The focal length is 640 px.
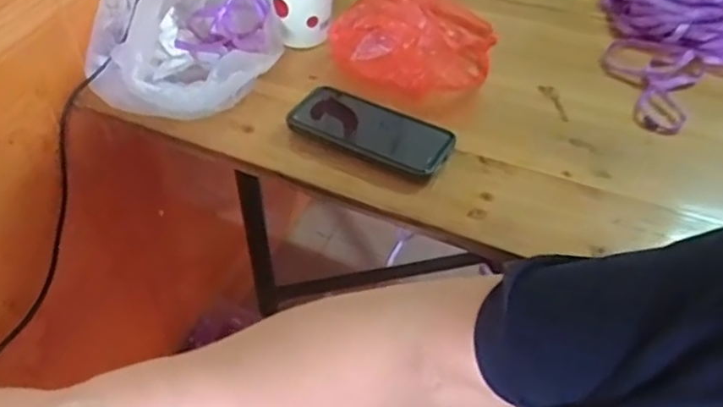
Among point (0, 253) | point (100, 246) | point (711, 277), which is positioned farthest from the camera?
point (100, 246)

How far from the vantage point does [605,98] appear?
708 mm

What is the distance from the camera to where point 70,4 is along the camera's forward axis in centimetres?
68.1

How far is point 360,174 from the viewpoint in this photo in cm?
62.8

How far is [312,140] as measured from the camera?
0.65 metres

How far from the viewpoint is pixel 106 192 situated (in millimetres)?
979

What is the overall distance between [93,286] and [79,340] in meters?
0.09

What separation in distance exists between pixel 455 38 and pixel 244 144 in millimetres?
265

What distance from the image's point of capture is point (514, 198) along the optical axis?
612mm

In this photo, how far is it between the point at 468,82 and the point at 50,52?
0.45 metres

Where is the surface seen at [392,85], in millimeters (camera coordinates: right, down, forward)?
(33, -127, 700)

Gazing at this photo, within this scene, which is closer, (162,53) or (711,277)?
(711,277)

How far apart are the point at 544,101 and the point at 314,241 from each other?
0.86 m

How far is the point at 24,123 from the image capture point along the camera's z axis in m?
0.67

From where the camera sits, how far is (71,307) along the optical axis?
981 mm

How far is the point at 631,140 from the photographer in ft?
2.17

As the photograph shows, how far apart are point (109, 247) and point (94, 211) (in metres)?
0.07

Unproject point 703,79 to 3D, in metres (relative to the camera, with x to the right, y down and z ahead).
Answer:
(0.368, -0.135, 0.728)

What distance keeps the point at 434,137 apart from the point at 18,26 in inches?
17.33

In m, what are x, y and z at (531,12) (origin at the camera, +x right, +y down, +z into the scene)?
(0.209, -0.237, 0.818)

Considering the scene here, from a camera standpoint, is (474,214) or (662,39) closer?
(474,214)

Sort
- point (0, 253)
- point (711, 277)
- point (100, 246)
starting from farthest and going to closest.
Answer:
point (100, 246) → point (0, 253) → point (711, 277)

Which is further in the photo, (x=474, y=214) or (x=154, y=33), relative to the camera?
(x=154, y=33)
